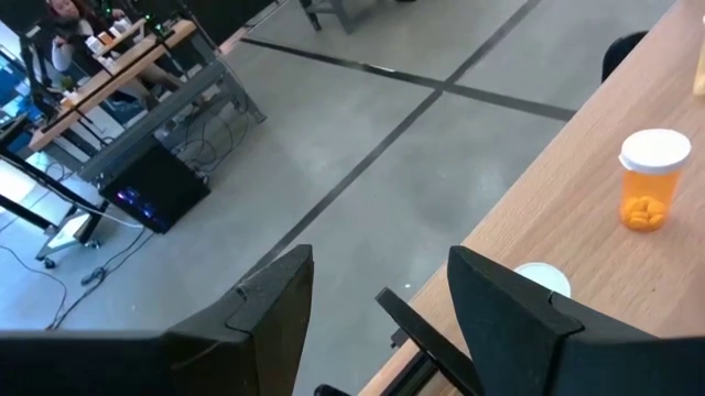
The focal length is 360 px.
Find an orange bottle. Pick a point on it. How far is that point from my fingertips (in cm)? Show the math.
Where the fingertips would meet: pixel (387, 263), depth ~ 11.0 cm
Orange bottle: pixel (650, 182), depth ~ 18.2 cm
Forward = object depth - fingertip depth = 18.2 - 11.0 = 7.2 cm
Right of the fingertips ~ 14.2 cm
Down from the fingertips ~ -2.9 cm
Distance = sqrt(forward**2 + right**2 + down**2) = sqrt(7.2**2 + 14.2**2 + (-2.9)**2) = 16.2 cm
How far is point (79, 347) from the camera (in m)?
0.034
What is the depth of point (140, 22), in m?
2.461
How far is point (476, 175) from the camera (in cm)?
152.9
